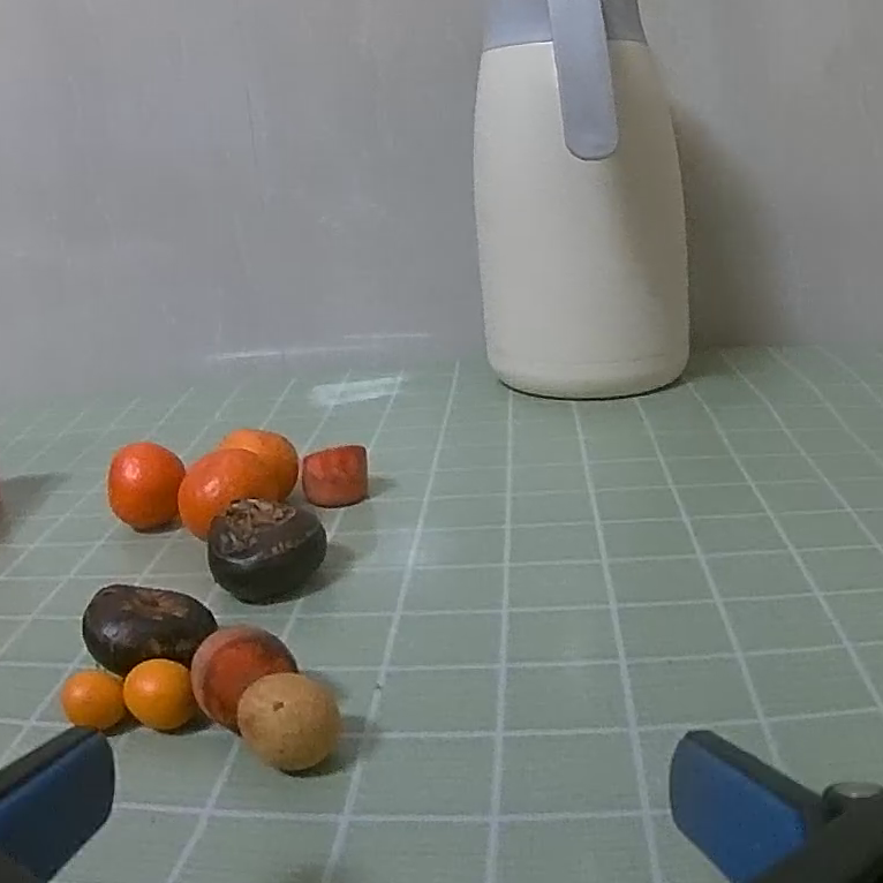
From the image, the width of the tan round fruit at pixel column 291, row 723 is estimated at 27 millimetres.
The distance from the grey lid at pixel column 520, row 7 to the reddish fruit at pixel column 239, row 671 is 394 millimetres.
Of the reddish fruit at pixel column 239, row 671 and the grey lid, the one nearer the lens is the reddish fruit.
